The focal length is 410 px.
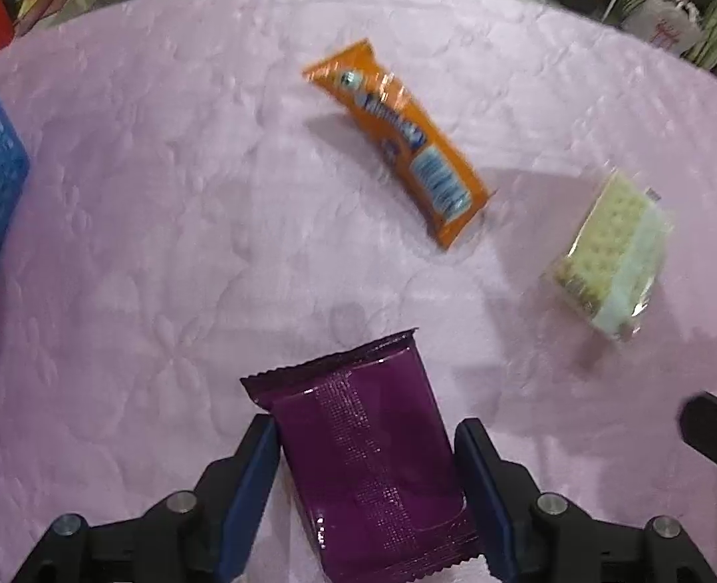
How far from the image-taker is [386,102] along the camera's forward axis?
0.165 meters

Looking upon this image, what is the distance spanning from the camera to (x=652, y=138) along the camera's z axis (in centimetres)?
22.7

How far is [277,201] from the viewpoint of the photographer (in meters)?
0.177

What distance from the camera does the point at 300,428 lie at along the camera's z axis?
4.11 inches

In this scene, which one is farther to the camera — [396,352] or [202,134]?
[202,134]

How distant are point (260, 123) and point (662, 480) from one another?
0.880 ft

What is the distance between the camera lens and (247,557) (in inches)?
2.78

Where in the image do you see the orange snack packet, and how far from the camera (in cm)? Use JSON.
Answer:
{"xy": [400, 138], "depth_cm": 16.8}

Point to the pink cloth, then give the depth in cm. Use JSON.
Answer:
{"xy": [172, 243], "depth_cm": 16.6}

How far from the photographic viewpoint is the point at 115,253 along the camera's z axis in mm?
163

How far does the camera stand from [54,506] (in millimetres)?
117

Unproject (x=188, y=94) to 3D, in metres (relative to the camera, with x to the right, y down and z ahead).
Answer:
(-0.099, -0.117, 0.205)

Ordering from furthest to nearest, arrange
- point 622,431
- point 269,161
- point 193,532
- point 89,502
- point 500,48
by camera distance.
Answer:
point 500,48
point 269,161
point 622,431
point 89,502
point 193,532

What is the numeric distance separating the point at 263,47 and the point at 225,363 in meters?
0.200

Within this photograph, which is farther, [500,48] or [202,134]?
[500,48]

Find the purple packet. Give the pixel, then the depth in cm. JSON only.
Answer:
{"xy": [372, 456], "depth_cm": 10.1}

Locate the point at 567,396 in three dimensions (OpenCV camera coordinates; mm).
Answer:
(88, 43, 152)

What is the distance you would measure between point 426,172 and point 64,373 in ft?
0.584

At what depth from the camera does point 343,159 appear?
189mm

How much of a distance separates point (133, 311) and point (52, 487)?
8.6 centimetres
